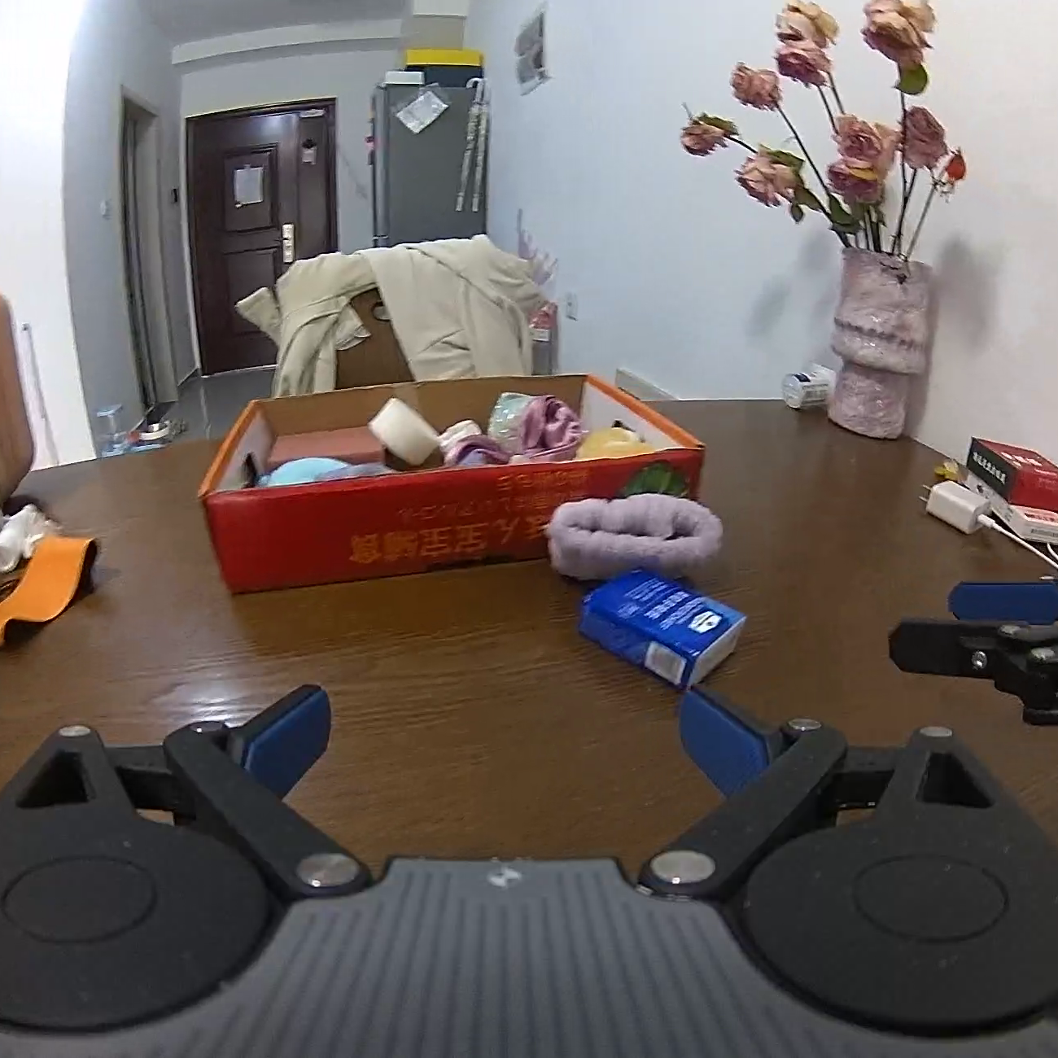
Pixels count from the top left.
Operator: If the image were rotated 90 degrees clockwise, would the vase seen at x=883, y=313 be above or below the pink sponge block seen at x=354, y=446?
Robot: Below.
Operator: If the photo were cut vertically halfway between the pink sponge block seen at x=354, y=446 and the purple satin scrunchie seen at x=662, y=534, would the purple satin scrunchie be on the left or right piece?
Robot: Right.
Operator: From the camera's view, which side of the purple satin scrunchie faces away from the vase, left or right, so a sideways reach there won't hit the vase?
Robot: Left.
